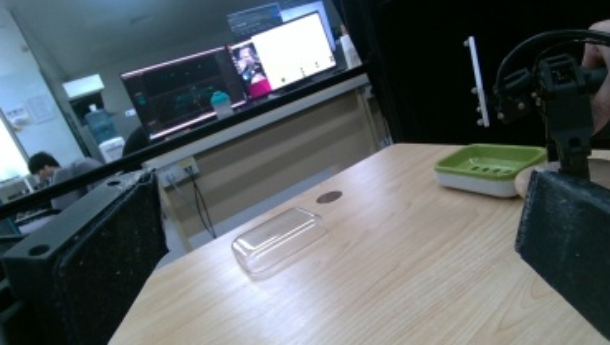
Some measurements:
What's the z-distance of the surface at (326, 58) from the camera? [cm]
It's about 189.8 cm away.
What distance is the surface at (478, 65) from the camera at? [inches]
Approximately 14.1 in.
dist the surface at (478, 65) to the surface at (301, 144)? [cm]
About 120.1 cm apart.
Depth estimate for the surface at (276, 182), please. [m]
Roughly 1.530 m from the viewpoint.
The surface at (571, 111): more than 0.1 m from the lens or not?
Yes.
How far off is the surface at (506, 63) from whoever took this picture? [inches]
It's 12.2 in away.
